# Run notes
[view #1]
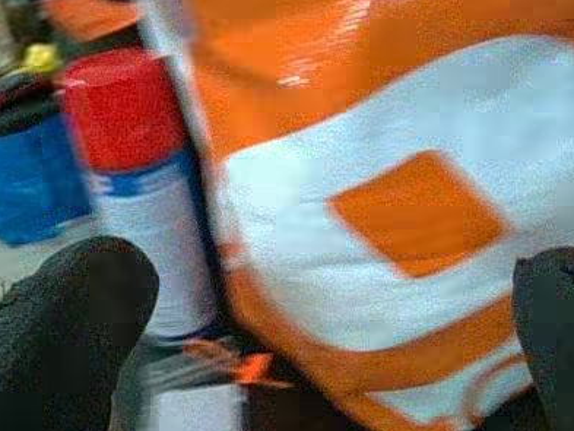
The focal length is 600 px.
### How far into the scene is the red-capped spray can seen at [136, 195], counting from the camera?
I'd say 12.5 inches.

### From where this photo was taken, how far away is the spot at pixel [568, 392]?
About 3.3 inches.

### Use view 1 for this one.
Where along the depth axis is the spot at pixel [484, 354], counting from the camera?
Approximately 11.3 inches.

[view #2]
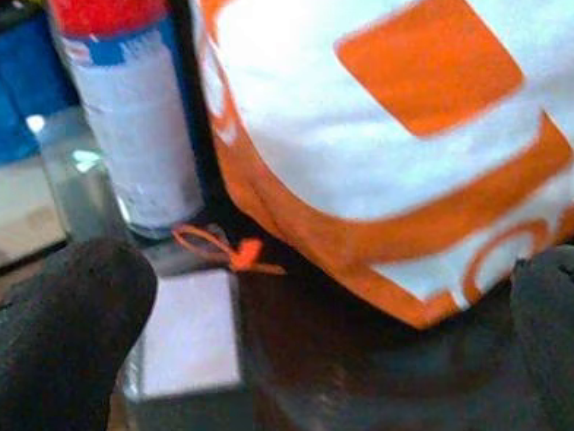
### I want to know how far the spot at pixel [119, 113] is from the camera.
About 12.9 inches from the camera.

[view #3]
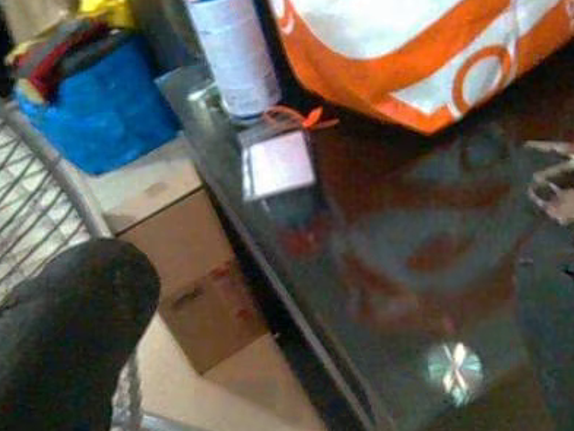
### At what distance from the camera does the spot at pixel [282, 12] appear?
18.1 inches or so.

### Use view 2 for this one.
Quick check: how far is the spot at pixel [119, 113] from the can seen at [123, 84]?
Just about 0.8 inches.

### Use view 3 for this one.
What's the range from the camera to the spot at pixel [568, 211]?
14.6 inches.

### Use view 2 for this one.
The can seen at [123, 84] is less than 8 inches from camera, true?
No

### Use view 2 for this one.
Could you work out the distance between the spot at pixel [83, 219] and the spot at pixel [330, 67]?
It's about 10.5 inches.

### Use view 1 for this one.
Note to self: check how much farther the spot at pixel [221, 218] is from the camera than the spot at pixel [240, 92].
By about 2.0 inches.

